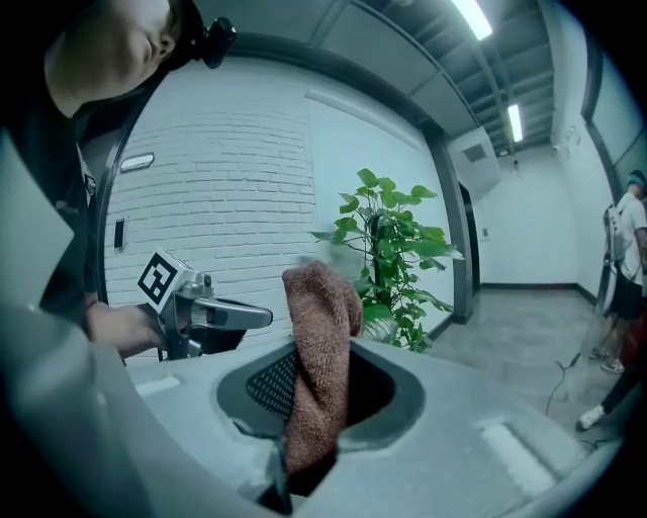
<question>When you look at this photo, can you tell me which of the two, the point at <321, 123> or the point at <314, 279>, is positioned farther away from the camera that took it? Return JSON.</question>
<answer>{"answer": "point at <321, 123>"}</answer>
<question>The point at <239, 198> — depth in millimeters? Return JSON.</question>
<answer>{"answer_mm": 752}</answer>
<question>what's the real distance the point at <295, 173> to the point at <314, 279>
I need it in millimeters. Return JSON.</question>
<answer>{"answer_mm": 1017}</answer>
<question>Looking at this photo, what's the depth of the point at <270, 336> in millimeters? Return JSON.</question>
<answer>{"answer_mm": 789}</answer>
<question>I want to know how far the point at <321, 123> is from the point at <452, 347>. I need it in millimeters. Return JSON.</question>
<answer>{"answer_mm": 2644}</answer>
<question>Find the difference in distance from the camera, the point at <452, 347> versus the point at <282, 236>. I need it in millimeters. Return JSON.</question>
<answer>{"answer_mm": 455}</answer>
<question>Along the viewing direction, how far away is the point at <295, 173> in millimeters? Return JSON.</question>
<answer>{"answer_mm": 912}</answer>
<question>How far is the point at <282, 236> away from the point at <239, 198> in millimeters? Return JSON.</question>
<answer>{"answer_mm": 328}</answer>
